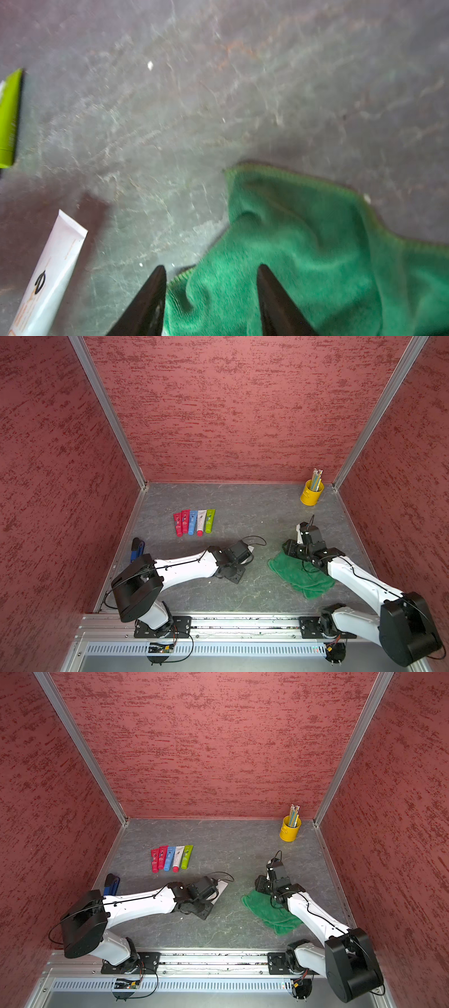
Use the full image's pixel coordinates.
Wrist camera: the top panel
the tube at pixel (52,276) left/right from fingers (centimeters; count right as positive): -14.9
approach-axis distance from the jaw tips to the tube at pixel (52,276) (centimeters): 5.5
